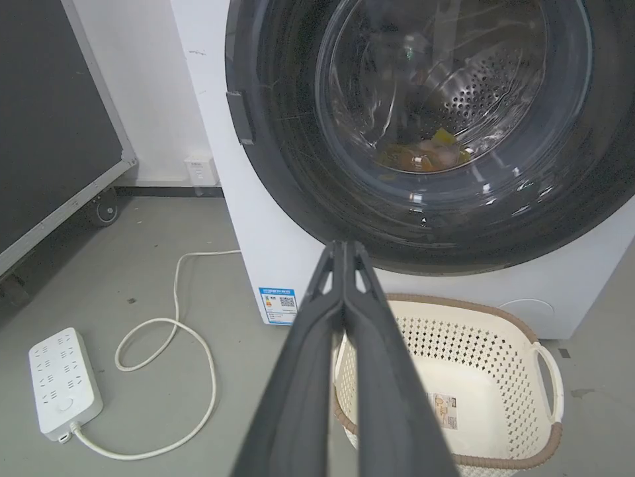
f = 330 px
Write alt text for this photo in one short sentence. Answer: A gripper points towards a white front-loading washing machine, with a cream basket and a white power strip on the grey floor.
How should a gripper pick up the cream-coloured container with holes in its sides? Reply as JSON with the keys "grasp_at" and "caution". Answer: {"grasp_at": "the rim or a side handle", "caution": "grip gently so the thin plastic does not bend, and keep it level while lifting"}
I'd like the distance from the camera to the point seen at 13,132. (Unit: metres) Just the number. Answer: 0.784
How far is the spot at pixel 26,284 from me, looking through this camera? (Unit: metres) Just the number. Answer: 0.957
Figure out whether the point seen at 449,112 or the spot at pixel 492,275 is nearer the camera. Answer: point seen at 449,112
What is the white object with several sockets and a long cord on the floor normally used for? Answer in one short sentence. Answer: It is used to supply power to several electrical devices from one outlet.
